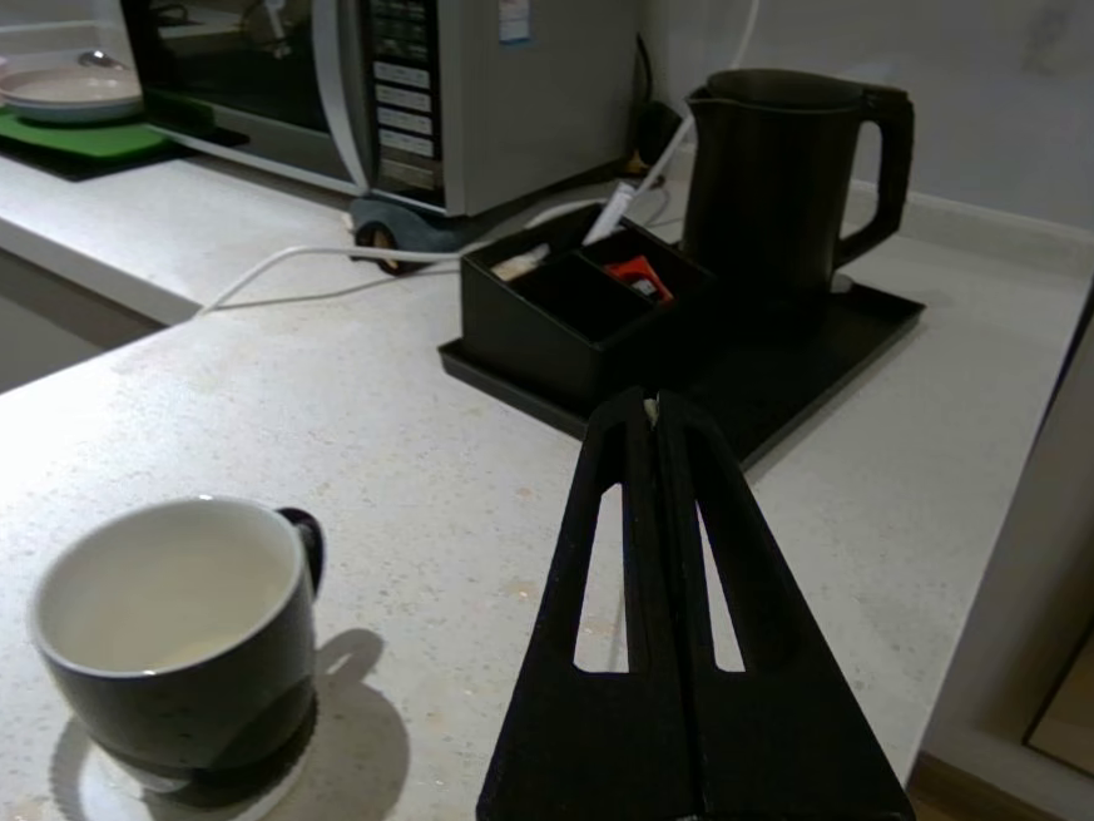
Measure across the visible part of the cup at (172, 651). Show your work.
Physical span ≈ 11.0 cm
Endpoints: (166, 794), (180, 500)
Span in the image = √((180 − 166)² + (794 − 500)²) = 294 px
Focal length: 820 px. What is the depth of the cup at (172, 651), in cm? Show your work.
Distance = focal length × physical span / span in the image = 820 × 11.0 / 294 = 30.7 cm
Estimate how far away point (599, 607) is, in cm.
41.4
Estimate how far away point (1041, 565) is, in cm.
96.9
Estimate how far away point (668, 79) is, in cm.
94.7
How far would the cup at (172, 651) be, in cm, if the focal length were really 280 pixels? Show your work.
Distance = focal length × physical span / span in the image = 280 × 11.0 / 294 = 10.5 cm
